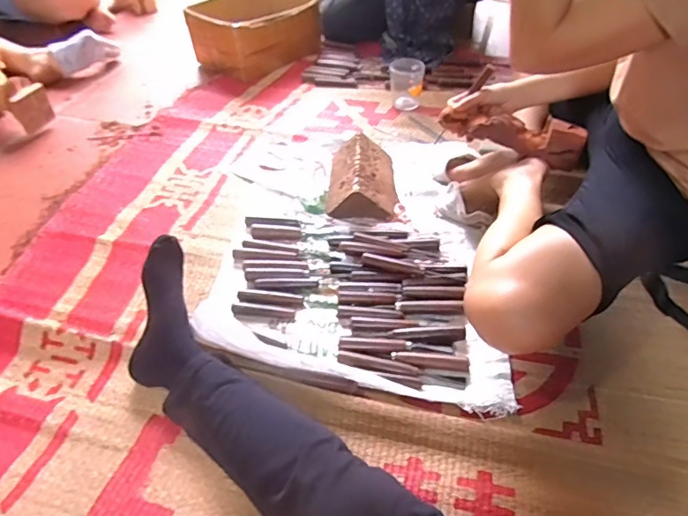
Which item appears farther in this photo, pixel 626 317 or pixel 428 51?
pixel 428 51

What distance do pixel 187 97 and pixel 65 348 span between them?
0.758 m

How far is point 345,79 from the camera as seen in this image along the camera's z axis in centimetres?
132.9

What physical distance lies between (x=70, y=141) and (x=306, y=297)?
740 millimetres

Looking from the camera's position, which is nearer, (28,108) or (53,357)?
(53,357)

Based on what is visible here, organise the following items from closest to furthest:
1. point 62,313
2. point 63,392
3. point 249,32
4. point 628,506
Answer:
point 628,506
point 63,392
point 62,313
point 249,32

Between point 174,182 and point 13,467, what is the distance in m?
0.582

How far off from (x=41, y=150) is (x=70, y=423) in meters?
0.726

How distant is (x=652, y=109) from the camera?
625 mm

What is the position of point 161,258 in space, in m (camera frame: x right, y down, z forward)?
(-0.253, 0.000, 0.713)

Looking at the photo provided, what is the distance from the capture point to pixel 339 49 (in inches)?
57.04

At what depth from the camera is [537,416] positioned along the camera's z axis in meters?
0.655

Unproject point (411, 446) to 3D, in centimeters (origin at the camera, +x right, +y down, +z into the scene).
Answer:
(9.0, 24.8, 64.0)

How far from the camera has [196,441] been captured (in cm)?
66.0

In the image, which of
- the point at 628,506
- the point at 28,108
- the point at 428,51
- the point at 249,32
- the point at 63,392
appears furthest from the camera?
the point at 428,51

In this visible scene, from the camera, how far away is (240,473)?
1.935ft

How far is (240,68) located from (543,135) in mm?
822

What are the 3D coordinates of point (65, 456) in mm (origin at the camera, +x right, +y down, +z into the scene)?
(-354, 254, 660)

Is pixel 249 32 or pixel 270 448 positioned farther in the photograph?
pixel 249 32

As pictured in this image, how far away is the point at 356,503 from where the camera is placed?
19.36 inches

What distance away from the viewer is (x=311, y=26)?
1410mm

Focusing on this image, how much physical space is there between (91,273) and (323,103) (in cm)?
68.3

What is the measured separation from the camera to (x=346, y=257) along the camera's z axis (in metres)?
0.861
